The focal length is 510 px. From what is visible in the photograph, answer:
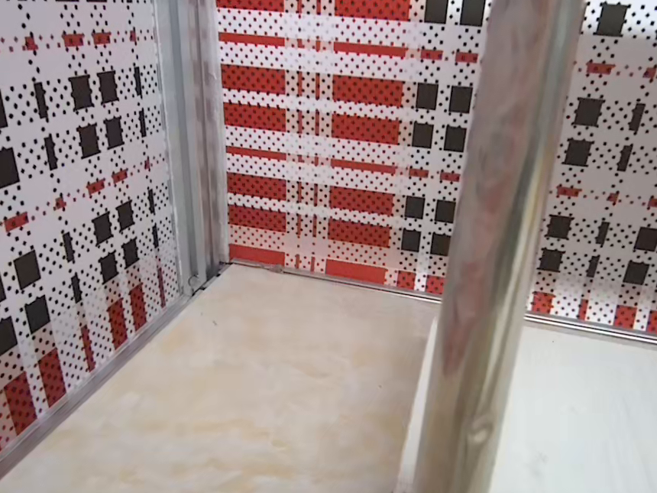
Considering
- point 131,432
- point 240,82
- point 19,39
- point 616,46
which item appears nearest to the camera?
point 131,432

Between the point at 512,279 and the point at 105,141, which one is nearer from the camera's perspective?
the point at 512,279

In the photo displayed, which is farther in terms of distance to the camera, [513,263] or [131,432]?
[131,432]

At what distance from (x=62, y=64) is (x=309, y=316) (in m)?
0.26

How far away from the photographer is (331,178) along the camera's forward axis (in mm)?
537

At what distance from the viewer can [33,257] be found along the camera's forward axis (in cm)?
37.5

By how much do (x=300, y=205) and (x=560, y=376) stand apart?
1.105ft

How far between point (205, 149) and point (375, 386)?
28.4 centimetres

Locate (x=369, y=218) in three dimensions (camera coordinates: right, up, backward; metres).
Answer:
(0.045, 0.025, -0.542)

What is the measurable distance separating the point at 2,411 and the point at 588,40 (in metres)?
0.52

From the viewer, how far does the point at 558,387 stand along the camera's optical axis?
0.889 ft

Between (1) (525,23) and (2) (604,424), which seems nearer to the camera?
(1) (525,23)

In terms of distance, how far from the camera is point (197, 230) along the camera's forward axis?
21.11 inches

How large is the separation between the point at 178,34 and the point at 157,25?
0.02m

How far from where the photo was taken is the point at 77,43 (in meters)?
0.39

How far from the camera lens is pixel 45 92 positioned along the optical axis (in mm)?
369

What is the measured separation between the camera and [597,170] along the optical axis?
464mm

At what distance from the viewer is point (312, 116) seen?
1.692 feet

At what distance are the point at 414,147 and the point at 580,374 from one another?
0.28m

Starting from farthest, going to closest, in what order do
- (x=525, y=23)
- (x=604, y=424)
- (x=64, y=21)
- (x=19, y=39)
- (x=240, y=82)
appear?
(x=240, y=82)
(x=64, y=21)
(x=19, y=39)
(x=604, y=424)
(x=525, y=23)

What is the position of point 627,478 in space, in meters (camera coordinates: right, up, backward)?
(0.132, -0.096, -0.216)

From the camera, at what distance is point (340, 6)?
46.9cm

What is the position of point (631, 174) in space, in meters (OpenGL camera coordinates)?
(0.274, 0.059, -0.457)
